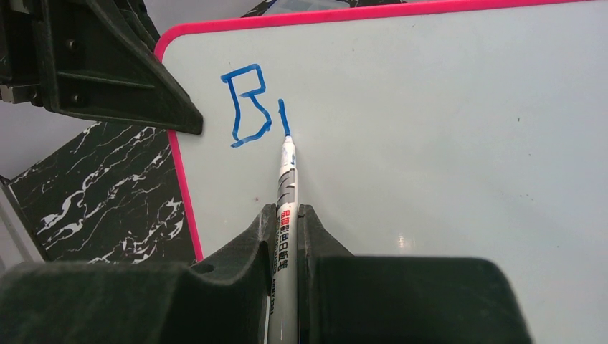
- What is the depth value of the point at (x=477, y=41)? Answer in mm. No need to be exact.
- Roughly 147mm from the viewpoint.
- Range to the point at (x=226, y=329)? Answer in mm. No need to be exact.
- It's about 49mm away.
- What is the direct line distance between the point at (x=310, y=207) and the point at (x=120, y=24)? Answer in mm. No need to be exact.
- 141mm or so.
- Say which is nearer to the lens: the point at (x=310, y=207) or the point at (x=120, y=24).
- Going with the point at (x=310, y=207).
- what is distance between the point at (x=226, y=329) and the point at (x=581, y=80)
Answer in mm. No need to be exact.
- Around 188mm, point to point.
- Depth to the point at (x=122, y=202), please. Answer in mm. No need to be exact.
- The camera is 429mm from the point at (x=122, y=202).
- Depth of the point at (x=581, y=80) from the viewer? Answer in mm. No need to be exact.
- Roughly 147mm.
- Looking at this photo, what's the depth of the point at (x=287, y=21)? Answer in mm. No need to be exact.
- That's 159mm.
